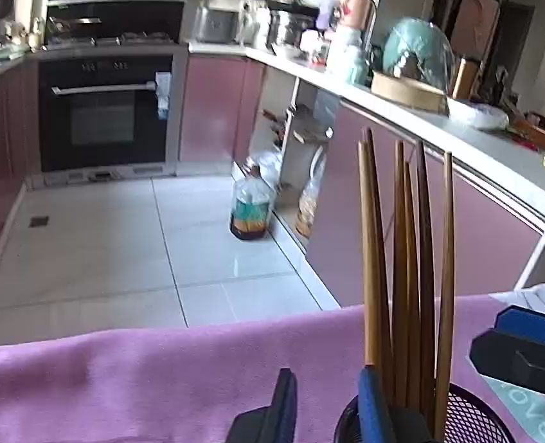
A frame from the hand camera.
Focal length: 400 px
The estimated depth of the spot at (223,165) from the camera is 232 centimetres.
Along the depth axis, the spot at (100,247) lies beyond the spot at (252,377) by 132 centimetres.
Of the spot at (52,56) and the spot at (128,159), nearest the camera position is the spot at (52,56).
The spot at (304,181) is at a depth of 171 centimetres.
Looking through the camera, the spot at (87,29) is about 183 centimetres away.
